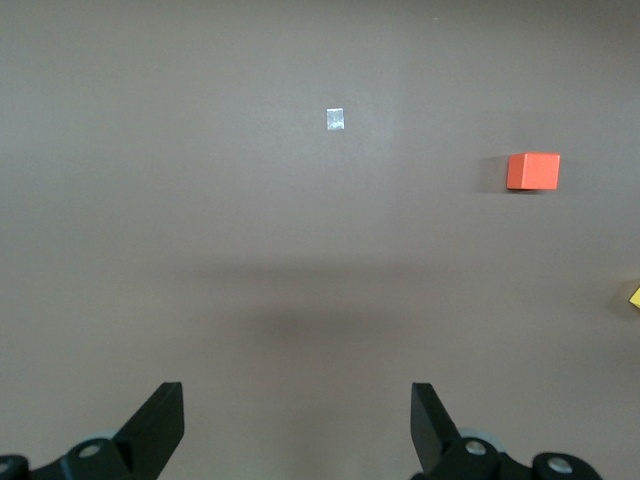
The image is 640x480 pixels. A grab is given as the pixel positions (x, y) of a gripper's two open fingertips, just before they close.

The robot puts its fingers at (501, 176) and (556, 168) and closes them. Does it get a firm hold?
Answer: Yes

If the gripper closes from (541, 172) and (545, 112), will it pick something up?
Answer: No

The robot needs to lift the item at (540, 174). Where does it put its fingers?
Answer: [[528, 200], [529, 141]]

